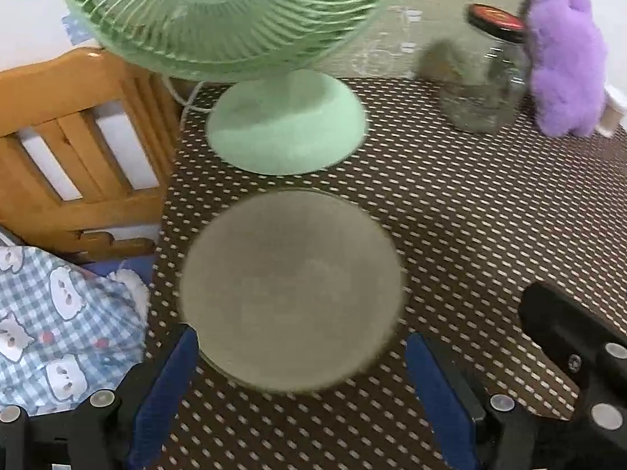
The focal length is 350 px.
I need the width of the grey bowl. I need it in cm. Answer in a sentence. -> The breadth of the grey bowl is about 11.8 centimetres.
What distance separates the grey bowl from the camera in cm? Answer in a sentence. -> The grey bowl lies at roughly 18.2 centimetres from the camera.
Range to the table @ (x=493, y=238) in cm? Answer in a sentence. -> The distance from the camera to the table is 26.7 centimetres.
